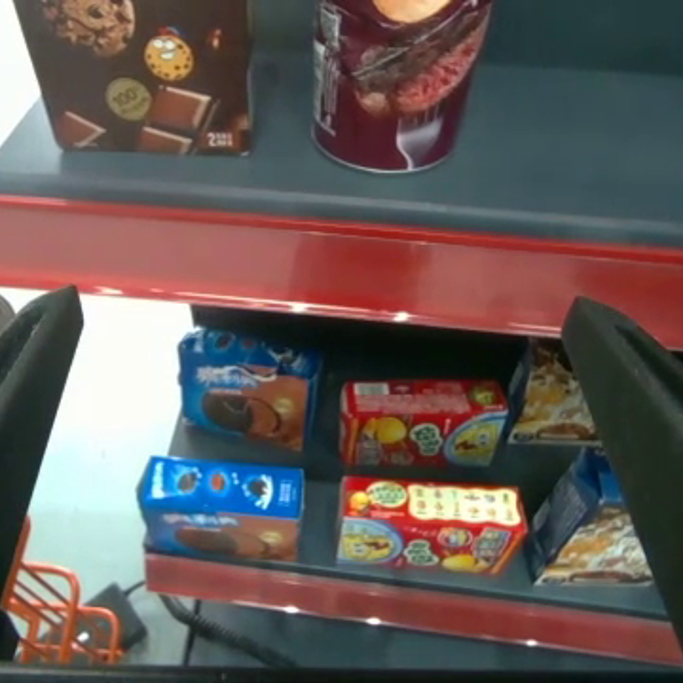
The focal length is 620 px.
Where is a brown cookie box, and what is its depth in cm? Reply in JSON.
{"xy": [141, 59], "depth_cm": 24.8}
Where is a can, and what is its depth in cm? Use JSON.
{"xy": [397, 46], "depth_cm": 22.9}
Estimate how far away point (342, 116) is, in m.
0.258
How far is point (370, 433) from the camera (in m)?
0.574
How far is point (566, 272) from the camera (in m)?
0.247
